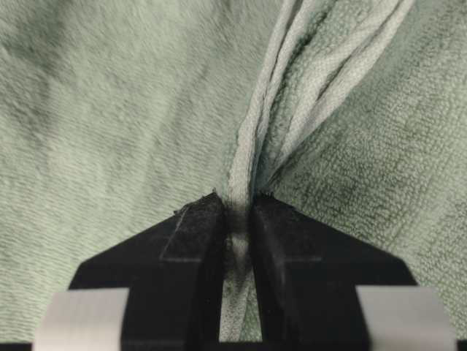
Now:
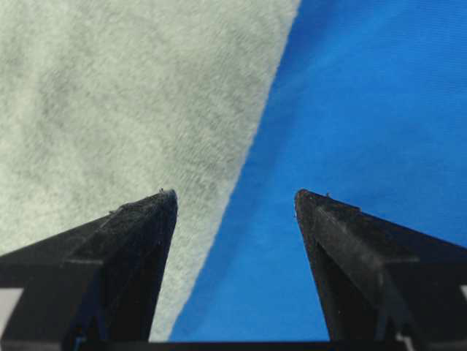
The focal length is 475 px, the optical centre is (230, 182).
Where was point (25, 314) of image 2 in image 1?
on the gripper
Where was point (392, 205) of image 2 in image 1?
out of view
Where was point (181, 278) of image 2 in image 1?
out of view
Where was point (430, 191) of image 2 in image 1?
out of view
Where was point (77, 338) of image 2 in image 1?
on the gripper
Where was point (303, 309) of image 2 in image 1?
out of view
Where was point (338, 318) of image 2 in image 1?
on the gripper
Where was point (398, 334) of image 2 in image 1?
on the gripper
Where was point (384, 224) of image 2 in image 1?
on the gripper
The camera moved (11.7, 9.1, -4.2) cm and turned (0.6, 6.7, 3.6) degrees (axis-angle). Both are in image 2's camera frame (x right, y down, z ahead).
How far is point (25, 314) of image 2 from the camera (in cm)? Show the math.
Same point in image 1: it moves with the camera, so can't triangulate
Estimated depth ≈ 7.7 cm
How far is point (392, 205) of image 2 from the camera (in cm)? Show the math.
Same point in image 1: out of view, so can't triangulate
Estimated depth ≈ 27.2 cm
